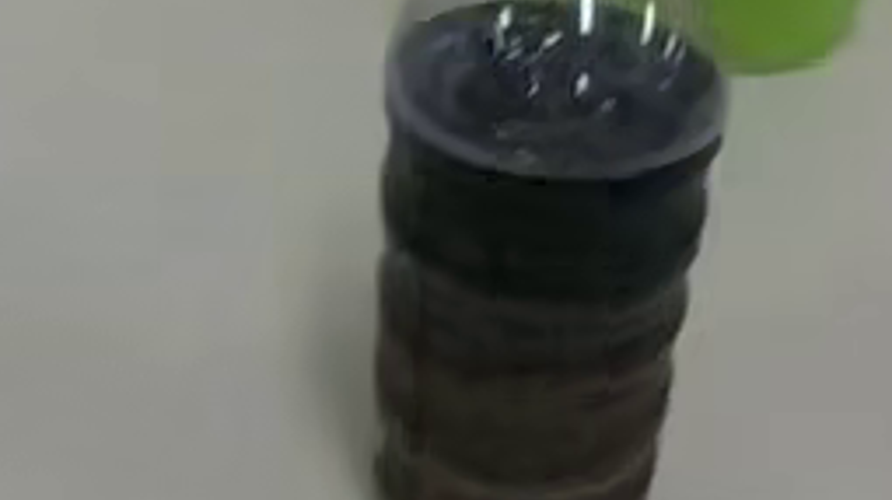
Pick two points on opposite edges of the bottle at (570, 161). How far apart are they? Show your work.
True span: about 6.3 cm
Edges: (386, 154), (711, 167)
Span in the image = sqrt((711 - 386)^2 + (167 - 154)^2) = 325 px
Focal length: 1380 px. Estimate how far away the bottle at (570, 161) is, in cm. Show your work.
Depth = focal length * true span / span in the image = 1380 * 6.3 / 325 = 26.8 cm
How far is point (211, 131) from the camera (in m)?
0.462
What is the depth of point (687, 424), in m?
0.364
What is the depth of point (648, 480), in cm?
32.7
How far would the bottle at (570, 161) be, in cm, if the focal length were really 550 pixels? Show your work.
Depth = focal length * true span / span in the image = 550 * 6.3 / 325 = 10.7 cm
